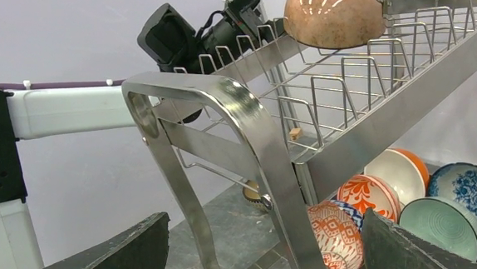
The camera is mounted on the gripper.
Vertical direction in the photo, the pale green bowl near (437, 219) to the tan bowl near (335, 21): up.
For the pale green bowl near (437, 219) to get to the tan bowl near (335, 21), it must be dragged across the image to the left.
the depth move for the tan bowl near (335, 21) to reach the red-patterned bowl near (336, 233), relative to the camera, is farther
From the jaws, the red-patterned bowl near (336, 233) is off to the right as seen in the photo.
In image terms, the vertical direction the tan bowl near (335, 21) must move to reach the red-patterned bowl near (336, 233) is down.
